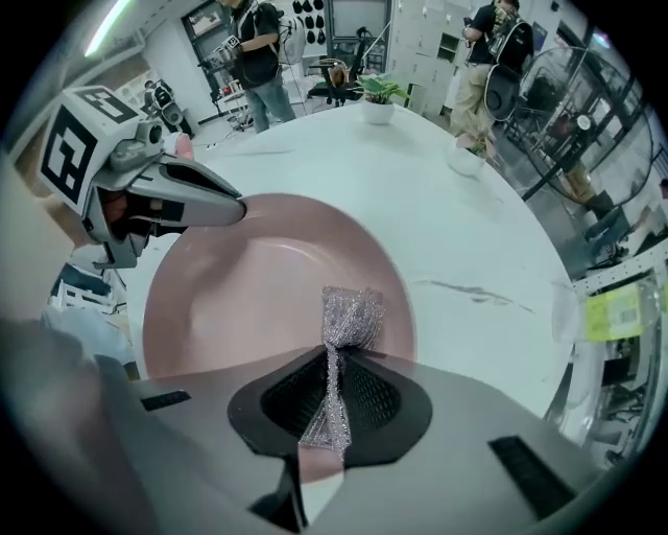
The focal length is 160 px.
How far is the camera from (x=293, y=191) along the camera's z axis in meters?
0.180

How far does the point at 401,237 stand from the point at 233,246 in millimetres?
179

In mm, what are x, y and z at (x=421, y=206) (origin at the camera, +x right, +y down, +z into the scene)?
(103, -75, 168)

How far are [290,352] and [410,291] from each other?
0.398 feet

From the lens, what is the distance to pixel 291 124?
0.807 ft

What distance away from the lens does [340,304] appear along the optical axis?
0.115 metres

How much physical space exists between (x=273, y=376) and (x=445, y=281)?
0.163 metres

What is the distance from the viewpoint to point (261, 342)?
0.125m

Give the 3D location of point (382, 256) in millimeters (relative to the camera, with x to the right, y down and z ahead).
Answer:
(36, -9, 117)

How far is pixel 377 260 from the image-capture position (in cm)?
12.0

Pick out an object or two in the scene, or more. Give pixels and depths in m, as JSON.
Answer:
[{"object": "plate", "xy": [262, 294], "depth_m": 0.138}, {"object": "scrubber", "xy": [351, 325], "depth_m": 0.110}]

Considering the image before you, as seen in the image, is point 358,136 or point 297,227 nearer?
point 297,227

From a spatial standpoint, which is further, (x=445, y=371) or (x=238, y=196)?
(x=238, y=196)

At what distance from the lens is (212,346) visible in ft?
0.401

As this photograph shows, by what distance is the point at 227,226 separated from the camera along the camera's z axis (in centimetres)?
14.3

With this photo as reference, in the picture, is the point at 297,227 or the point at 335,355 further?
the point at 297,227

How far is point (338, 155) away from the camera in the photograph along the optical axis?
202mm

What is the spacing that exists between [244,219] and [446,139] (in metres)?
0.392
